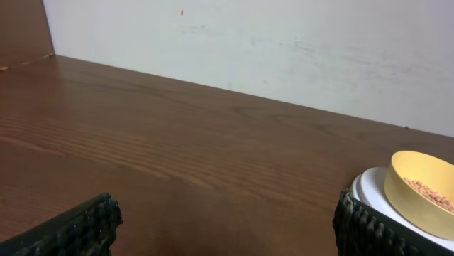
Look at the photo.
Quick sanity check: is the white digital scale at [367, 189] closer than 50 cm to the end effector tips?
Yes
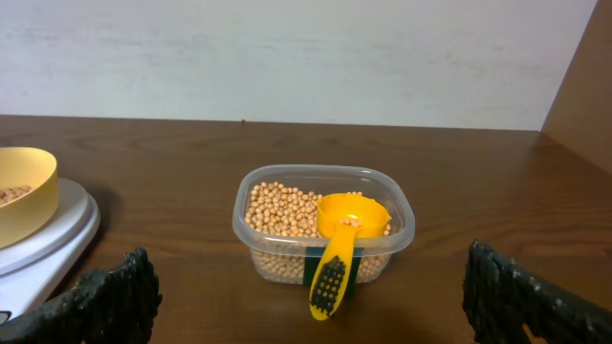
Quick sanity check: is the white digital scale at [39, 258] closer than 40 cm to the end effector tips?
Yes
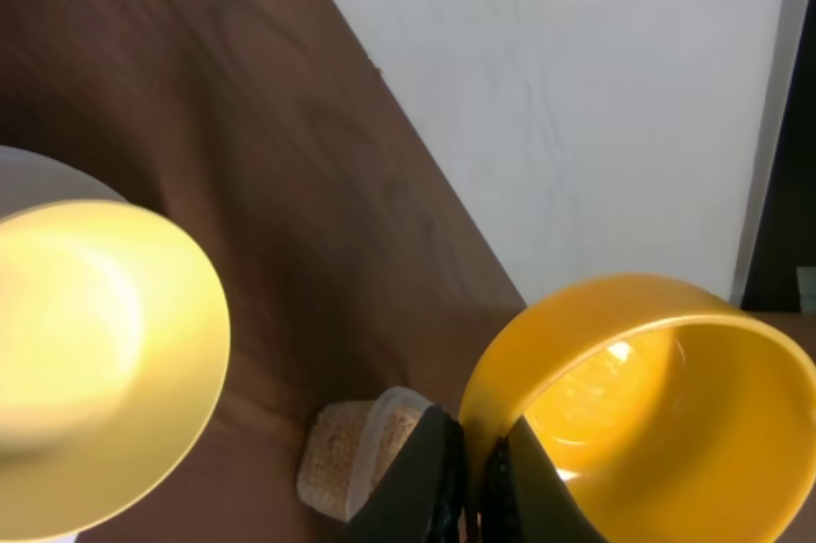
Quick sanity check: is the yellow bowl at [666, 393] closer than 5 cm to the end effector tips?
No
